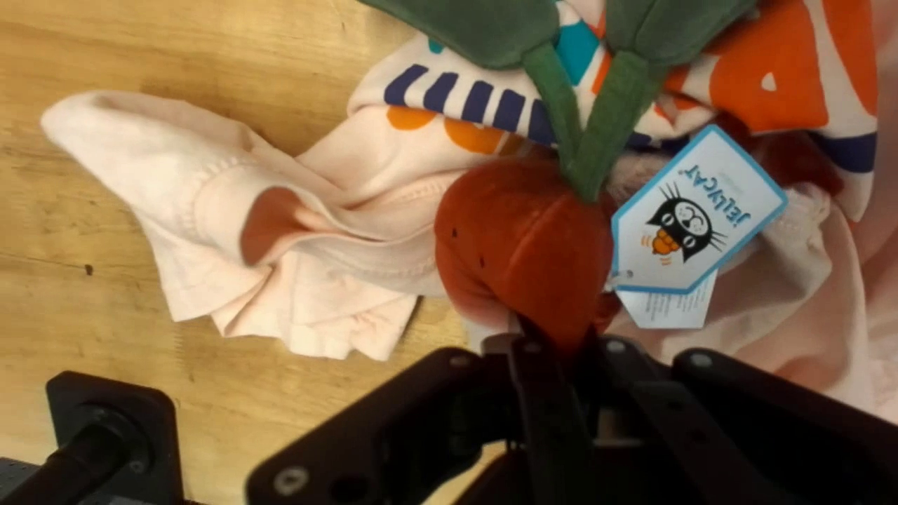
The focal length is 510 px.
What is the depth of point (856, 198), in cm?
15.6
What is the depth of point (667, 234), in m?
0.156
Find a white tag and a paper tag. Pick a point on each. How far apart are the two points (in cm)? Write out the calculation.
White tag: at (659, 311), depth ≈ 16.6 cm
Paper tag: at (703, 207), depth ≈ 15.3 cm
Difference across the image ≈ 3.3 cm
Depth difference = 16.6 - 15.3 = 1.3 cm
Distance = √(difference across the image² + depth difference²) = √(3.3² + 1.3²) = 3.5 cm
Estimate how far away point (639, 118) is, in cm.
14.7
